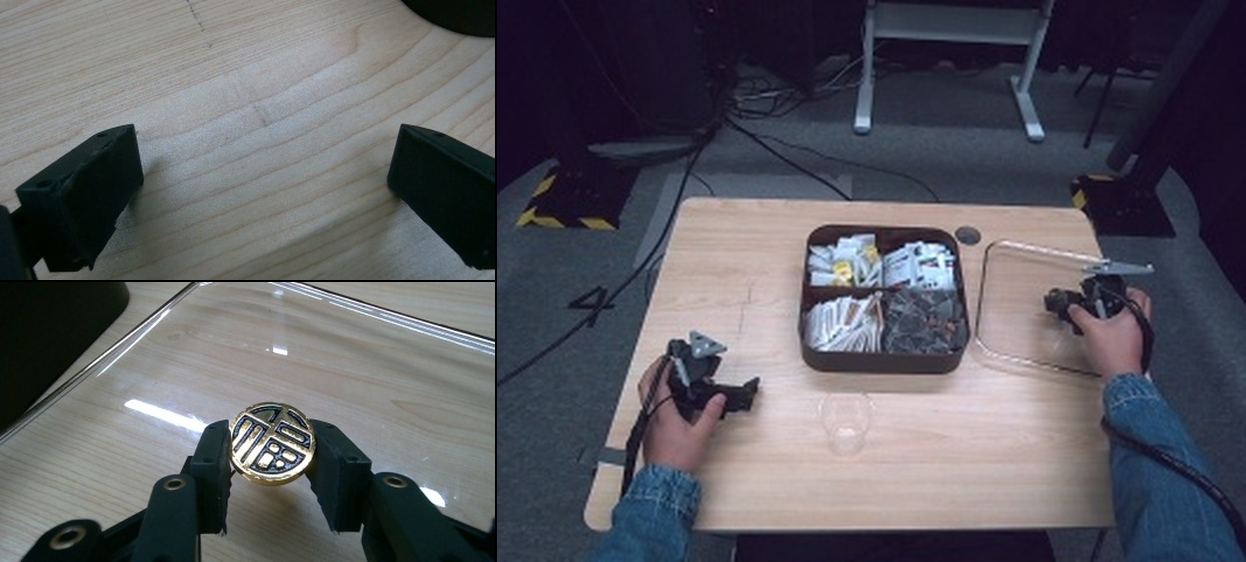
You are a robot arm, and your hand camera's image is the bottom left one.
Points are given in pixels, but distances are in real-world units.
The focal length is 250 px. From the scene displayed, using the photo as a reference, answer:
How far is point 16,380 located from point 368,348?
0.746 feet

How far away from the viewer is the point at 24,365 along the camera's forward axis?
0.154 metres

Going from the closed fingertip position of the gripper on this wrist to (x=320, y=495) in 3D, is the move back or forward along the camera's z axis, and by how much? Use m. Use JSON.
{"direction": "back", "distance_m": 0.026}

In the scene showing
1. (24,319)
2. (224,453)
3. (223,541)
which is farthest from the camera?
(24,319)

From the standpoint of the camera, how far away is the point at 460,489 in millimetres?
126

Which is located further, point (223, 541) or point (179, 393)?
point (179, 393)

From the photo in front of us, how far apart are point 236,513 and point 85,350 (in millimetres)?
165

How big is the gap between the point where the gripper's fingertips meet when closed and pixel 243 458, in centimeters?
2.7

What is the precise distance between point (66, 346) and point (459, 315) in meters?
0.287

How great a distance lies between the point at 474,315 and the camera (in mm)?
189

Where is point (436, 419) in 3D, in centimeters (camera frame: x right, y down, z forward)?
(11.0, -0.1, 14.6)

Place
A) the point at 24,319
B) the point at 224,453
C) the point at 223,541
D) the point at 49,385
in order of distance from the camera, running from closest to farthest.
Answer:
the point at 224,453, the point at 223,541, the point at 24,319, the point at 49,385

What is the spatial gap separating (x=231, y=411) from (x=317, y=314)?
0.110 meters

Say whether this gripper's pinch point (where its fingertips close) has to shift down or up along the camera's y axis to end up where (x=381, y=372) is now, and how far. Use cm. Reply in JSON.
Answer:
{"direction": "up", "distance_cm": 3.9}

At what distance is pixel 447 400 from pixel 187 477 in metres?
0.163

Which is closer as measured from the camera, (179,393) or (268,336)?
(179,393)

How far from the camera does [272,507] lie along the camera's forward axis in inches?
4.97

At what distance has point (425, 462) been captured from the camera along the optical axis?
5.29 inches

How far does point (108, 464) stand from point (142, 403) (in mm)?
43

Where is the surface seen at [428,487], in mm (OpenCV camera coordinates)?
(92, 33, 128)

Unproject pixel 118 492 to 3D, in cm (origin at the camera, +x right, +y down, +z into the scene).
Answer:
(-6.8, 3.7, 13.4)

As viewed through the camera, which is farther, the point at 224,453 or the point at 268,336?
the point at 268,336

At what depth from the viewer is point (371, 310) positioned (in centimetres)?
19.8

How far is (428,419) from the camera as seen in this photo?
5.79 inches

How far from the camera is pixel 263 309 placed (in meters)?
0.205

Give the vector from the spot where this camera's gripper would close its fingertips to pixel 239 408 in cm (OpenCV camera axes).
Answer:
(-1.4, -1.5, 4.5)

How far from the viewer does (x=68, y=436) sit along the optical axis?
15.2cm
